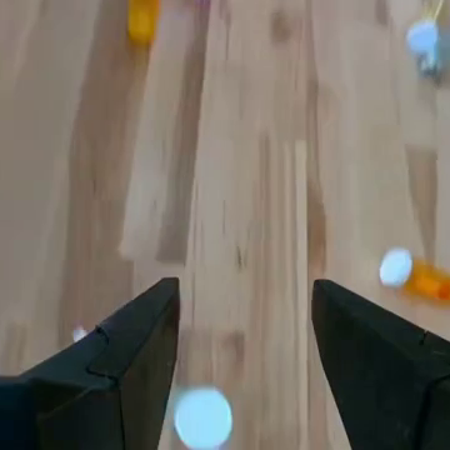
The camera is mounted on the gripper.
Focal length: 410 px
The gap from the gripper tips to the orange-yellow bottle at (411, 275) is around 23.4 centimeters.
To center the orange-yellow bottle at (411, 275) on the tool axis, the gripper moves 13.4 centimeters right and 8.0 centimeters down.
